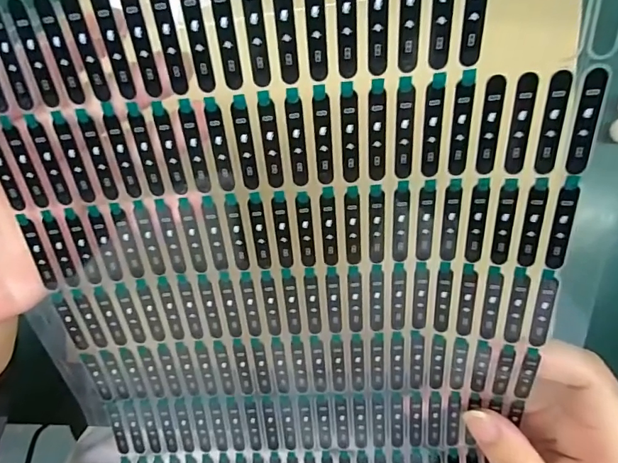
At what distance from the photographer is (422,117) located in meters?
0.14

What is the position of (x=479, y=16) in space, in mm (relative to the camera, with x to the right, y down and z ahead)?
(49, -62, 123)

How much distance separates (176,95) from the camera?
0.447 feet

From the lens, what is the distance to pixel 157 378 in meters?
0.21

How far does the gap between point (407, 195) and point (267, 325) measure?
3.35 inches

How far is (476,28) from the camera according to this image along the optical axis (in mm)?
125

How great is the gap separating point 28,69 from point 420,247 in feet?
0.50

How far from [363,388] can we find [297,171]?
0.380ft

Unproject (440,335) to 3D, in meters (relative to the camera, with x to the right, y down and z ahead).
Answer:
(0.057, 0.045, 0.190)

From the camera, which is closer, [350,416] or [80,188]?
[80,188]

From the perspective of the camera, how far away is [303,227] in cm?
16.4

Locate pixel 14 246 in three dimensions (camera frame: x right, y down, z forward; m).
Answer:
(-0.118, 0.006, 0.162)

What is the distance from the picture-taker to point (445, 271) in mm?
173

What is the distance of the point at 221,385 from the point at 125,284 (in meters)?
0.07

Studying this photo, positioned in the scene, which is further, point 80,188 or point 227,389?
point 227,389

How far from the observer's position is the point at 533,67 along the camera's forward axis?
131mm

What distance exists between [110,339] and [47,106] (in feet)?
0.35

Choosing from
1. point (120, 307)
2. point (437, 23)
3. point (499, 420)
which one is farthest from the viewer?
point (499, 420)

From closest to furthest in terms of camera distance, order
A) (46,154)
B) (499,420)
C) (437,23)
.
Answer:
1. (437,23)
2. (46,154)
3. (499,420)

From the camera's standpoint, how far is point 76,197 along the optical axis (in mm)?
155

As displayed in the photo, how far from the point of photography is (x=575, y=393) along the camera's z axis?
7.34 inches

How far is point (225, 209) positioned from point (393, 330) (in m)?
0.09

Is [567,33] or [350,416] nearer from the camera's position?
[567,33]
